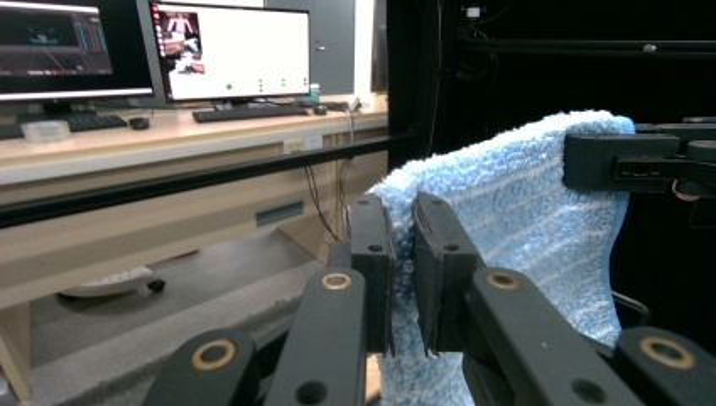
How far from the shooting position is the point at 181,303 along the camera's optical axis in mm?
1527

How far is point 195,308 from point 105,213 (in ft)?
1.878

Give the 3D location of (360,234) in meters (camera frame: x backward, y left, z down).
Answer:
(-0.088, 0.000, 0.007)

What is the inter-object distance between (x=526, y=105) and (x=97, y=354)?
170.6 centimetres

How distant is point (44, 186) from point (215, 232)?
1.683ft

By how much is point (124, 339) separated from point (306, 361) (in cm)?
161.8

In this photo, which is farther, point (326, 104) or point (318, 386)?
point (326, 104)

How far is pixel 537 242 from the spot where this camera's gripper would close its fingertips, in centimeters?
9.1

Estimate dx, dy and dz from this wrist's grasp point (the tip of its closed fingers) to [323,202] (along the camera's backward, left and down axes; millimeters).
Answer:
(-1496, 164, -13)

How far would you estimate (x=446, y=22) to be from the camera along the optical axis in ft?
3.989

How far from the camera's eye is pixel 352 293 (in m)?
0.068

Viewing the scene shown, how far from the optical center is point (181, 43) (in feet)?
4.509

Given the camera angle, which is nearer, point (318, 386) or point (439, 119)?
point (318, 386)

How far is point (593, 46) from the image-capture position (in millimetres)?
973

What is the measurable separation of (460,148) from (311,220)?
78.6 centimetres

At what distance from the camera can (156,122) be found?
131.4 centimetres

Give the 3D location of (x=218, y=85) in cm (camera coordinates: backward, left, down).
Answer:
(-149.5, 57.3, -48.2)

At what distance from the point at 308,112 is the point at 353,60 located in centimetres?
383.3

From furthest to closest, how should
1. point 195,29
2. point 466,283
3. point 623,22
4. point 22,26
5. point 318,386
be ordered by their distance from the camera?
1. point 195,29
2. point 22,26
3. point 623,22
4. point 466,283
5. point 318,386

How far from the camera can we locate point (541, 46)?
3.542 ft

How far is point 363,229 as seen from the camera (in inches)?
3.55

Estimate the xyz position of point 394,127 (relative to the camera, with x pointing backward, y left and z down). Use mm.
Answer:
(-1354, -131, -279)

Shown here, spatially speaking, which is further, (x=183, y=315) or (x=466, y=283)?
(x=183, y=315)

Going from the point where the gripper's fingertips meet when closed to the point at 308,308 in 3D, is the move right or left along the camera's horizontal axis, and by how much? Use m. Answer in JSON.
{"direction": "left", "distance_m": 0.018}

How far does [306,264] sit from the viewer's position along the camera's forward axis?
1818 mm

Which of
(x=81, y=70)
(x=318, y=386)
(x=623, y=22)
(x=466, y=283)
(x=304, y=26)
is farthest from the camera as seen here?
(x=304, y=26)

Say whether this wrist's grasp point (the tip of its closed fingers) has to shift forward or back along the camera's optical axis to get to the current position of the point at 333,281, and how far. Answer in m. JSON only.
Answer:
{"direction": "back", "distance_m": 0.039}
